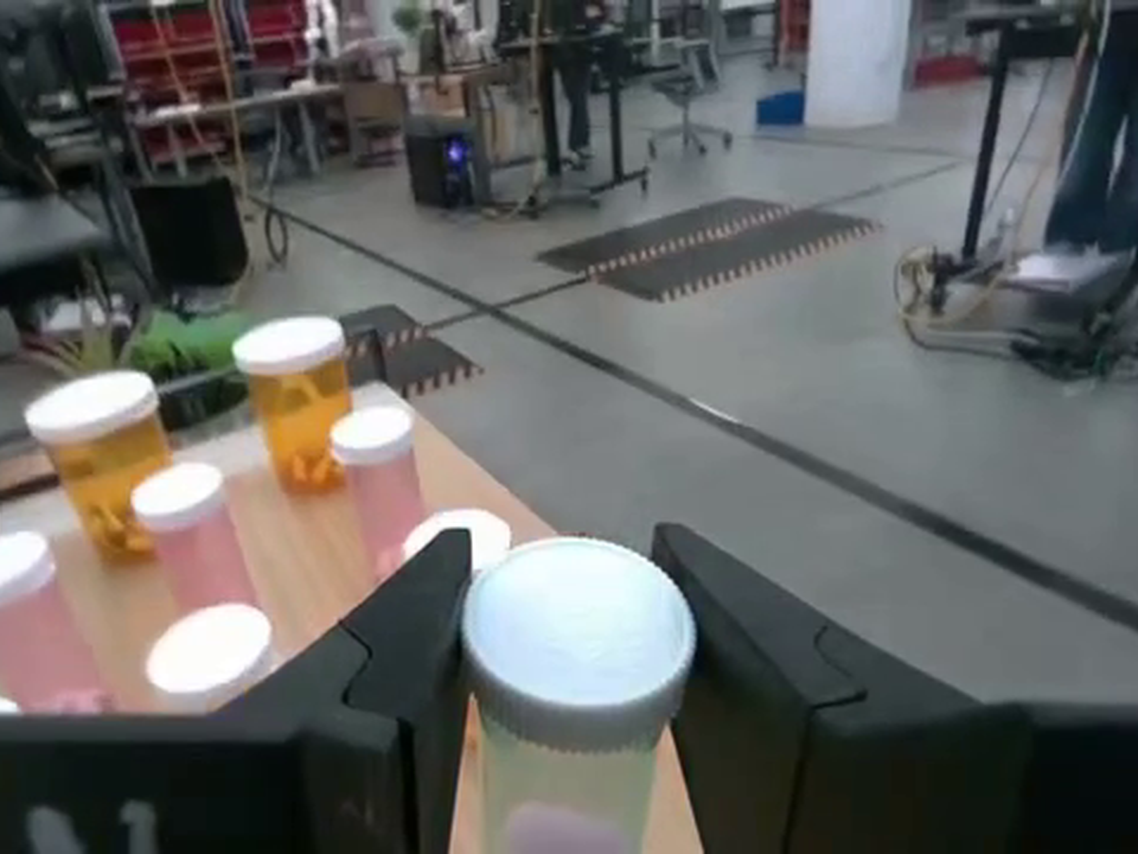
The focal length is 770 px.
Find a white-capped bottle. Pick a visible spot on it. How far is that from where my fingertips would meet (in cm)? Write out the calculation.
Where the fingertips would meet: at (557, 561), depth ~ 10.9 cm
White-capped bottle: at (579, 639), depth ~ 8.2 cm
Ahead = object depth - fingertip depth = 8.2 - 10.9 = -2.7 cm
Right of the fingertips ~ 0.0 cm
Down from the fingertips ~ 0.4 cm
Straight-line distance = sqrt(ahead**2 + right**2 + down**2) = sqrt((-2.7)**2 + 0.0**2 + 0.4**2) = 2.7 cm
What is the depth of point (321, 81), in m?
5.375
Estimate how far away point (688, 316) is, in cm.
288.8
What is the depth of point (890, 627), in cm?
147.5
